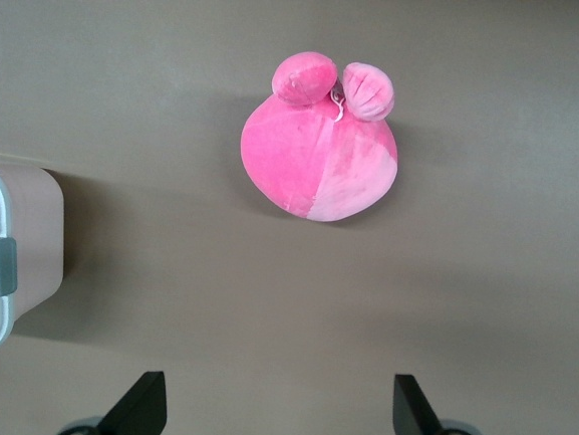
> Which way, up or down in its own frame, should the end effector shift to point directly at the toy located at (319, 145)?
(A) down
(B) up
B
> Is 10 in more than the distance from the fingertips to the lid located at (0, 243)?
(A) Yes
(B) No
B
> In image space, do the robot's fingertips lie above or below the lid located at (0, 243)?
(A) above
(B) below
B
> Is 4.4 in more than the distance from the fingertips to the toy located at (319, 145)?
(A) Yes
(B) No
B
